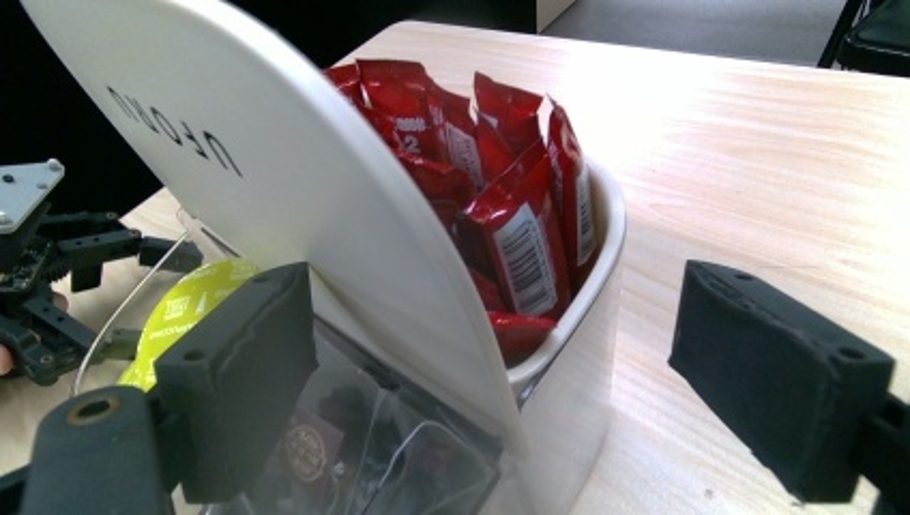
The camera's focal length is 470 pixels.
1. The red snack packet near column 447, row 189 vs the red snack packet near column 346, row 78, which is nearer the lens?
red snack packet near column 447, row 189
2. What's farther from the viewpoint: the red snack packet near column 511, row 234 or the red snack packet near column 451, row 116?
red snack packet near column 451, row 116
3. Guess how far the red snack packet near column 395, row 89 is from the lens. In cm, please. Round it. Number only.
16
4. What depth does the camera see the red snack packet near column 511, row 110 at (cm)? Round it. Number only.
12
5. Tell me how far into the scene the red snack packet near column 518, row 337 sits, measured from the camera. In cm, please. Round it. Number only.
10
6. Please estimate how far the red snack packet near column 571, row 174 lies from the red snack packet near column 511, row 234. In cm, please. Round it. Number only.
2
